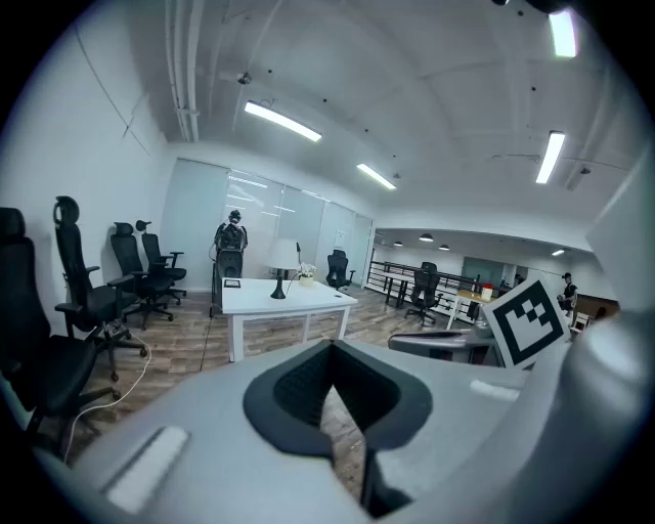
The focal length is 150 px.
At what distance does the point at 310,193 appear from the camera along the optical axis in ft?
11.014

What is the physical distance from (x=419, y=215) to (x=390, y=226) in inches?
34.72

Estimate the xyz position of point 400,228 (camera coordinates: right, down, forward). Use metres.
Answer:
(1.993, -0.968, 4.002)

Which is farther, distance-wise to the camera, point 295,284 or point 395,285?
point 395,285

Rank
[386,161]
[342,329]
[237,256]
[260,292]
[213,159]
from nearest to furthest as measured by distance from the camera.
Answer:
[260,292], [342,329], [237,256], [213,159], [386,161]

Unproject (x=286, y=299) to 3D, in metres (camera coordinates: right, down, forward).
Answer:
(-0.258, 0.218, 0.909)

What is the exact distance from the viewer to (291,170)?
9.803 ft

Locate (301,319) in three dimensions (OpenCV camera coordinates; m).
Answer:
(-0.403, 0.834, 2.197)

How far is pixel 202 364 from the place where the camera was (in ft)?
3.097

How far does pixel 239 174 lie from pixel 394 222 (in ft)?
12.965

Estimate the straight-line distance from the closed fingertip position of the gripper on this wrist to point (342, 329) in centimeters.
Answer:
110.3

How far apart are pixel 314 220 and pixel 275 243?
9.301 feet

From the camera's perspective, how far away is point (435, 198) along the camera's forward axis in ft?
10.477

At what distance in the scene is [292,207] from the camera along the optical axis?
3.158 m

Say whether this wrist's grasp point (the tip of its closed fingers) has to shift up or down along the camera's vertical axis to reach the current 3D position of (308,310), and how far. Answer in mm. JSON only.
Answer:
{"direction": "down", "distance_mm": 229}

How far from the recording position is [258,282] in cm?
112.1

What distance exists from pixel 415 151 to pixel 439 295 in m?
3.092

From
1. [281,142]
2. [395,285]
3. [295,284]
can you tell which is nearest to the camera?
[295,284]

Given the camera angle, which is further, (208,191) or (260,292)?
(208,191)

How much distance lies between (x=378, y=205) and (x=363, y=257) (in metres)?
1.718

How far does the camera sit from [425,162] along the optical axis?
2.901m

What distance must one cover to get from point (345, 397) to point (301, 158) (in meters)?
3.901

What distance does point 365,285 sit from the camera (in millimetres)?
4877

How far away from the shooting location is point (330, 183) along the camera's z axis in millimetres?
3596

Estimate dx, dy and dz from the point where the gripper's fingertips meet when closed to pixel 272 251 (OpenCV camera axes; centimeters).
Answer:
(-31.9, -12.2, 72.1)

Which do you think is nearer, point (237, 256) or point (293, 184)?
point (237, 256)

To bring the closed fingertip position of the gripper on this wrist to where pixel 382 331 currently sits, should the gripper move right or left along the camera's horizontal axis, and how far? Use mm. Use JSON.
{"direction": "right", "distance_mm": 802}
